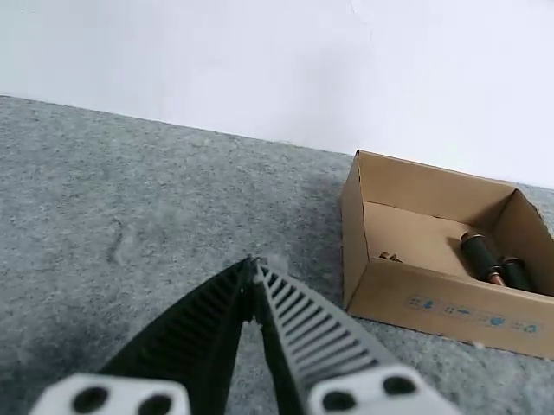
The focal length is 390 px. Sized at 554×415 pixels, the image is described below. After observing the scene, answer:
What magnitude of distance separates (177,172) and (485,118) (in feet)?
1.104

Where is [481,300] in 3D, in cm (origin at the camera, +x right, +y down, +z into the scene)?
(12.2, 5.5, 23.5)

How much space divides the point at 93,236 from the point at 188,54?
21.5cm

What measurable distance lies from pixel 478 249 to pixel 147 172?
290 mm

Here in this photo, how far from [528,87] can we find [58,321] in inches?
18.59

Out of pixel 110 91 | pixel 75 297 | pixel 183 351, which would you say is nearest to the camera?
pixel 183 351

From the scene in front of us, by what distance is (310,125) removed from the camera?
44.0cm

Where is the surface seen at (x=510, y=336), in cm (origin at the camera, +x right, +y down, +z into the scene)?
(14.8, 8.1, 24.9)

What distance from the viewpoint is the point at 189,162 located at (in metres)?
0.381

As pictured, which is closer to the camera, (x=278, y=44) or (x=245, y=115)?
(x=278, y=44)

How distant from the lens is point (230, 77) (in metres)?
0.407

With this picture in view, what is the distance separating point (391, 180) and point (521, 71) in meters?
0.190

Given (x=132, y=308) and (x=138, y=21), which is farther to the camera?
(x=138, y=21)

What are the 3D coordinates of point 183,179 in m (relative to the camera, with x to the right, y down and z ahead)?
(-0.085, -0.027, 0.355)

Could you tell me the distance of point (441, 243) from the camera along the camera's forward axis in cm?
34.1

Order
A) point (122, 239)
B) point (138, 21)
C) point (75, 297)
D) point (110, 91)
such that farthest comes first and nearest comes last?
point (110, 91) → point (138, 21) → point (122, 239) → point (75, 297)

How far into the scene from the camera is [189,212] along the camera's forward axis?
31.8 centimetres

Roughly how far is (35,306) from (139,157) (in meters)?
0.181

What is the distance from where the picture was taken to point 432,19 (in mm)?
372

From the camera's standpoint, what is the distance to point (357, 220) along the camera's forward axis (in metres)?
0.281

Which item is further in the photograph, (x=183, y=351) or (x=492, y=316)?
(x=492, y=316)

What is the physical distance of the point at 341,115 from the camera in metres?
0.433

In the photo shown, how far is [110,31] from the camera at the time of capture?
1.251 feet
